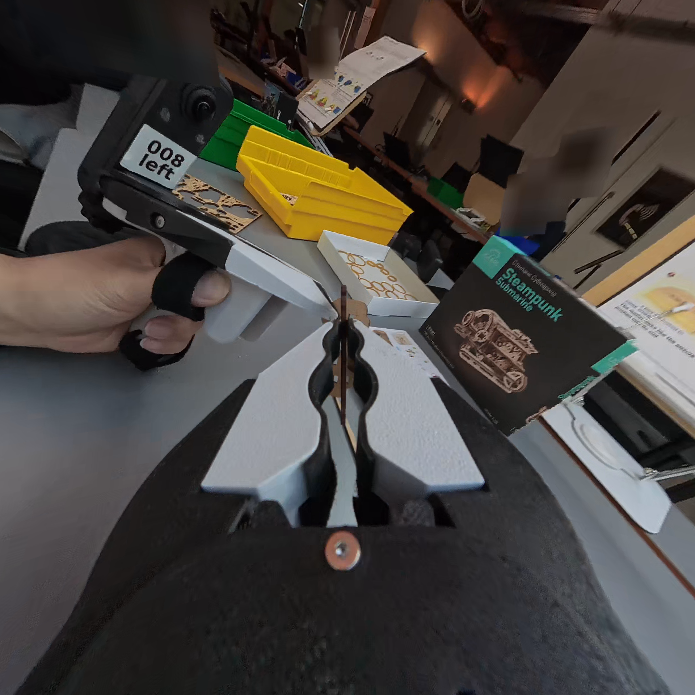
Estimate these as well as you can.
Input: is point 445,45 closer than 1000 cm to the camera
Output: yes
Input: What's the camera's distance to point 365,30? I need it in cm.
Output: 407.4 cm
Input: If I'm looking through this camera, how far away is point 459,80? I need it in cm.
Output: 499.5 cm
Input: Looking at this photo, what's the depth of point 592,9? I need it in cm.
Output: 347.7 cm
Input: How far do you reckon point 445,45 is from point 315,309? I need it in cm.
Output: 698.8 cm
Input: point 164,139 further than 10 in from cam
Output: no
